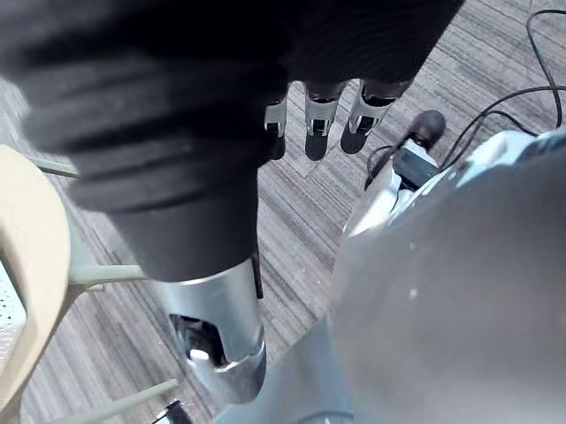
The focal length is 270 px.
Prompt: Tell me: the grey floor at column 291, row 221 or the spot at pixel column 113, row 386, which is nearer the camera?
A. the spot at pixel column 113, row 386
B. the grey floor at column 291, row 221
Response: B

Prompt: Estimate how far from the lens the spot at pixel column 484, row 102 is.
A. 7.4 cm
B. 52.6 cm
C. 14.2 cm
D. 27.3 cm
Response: B

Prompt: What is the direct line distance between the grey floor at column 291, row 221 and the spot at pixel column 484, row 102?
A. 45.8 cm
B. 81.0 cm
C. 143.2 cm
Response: A

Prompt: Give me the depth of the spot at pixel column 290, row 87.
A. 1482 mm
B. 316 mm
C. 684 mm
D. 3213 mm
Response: C

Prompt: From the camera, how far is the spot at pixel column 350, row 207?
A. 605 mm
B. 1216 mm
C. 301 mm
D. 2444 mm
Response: A

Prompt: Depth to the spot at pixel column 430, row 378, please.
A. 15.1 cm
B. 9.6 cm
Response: B

